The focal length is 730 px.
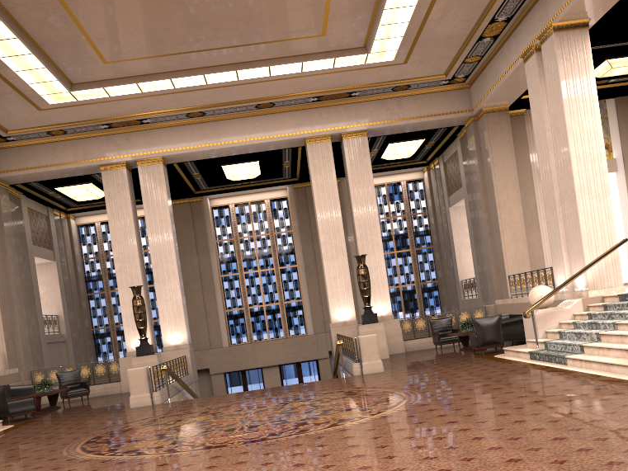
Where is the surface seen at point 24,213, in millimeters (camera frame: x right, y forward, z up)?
(-8923, 22656, 669)

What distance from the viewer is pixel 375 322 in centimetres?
1892

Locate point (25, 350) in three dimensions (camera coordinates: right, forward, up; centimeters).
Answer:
(-810, 2016, -323)

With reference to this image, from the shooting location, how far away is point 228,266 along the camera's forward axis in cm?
2777

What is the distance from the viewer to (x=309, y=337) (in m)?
26.6

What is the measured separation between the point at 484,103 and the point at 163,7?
9396 millimetres

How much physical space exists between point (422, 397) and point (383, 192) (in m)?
18.7

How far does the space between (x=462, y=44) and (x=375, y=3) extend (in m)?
3.60

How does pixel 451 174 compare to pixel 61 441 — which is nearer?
pixel 61 441

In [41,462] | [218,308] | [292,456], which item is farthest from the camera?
[218,308]

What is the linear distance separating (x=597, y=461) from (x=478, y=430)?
194cm

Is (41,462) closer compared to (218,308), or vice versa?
(41,462)

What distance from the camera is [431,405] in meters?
9.18

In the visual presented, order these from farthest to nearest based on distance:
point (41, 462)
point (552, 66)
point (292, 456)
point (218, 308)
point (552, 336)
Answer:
point (218, 308), point (552, 66), point (552, 336), point (41, 462), point (292, 456)

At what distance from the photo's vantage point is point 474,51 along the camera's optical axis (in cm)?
1846

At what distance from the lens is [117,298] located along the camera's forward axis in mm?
27473

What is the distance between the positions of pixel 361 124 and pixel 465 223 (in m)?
6.78

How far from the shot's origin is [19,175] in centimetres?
2041

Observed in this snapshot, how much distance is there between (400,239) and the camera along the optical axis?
2813 cm

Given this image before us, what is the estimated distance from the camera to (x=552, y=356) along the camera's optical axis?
12.1 metres

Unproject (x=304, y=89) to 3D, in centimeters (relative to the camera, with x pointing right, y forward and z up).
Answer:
(-26, 1974, 381)

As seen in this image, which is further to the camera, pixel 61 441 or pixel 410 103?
pixel 410 103

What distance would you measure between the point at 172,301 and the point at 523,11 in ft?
37.6
